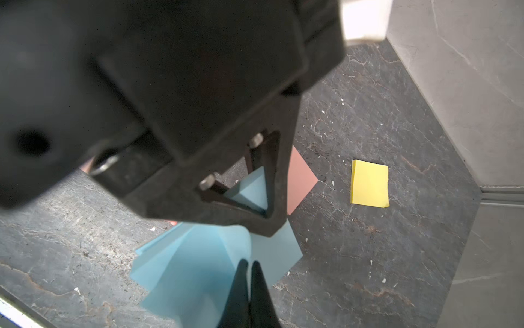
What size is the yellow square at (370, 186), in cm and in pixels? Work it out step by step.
Actual span ≈ 7.6 cm
Edges: (369, 205), (372, 163)
Span in pixels = √((372 - 369)² + (205 - 163)²) = 42 px
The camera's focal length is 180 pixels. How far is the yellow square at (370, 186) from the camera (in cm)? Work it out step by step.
Distance from the camera = focal length · actual span / span in pixels = 180 · 7.6 / 42 = 32.6 cm
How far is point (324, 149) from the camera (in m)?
0.33
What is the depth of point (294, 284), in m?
0.29
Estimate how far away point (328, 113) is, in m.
0.34
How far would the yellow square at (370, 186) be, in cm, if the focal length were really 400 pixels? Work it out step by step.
Distance from the camera = focal length · actual span / span in pixels = 400 · 7.6 / 42 = 72.4 cm
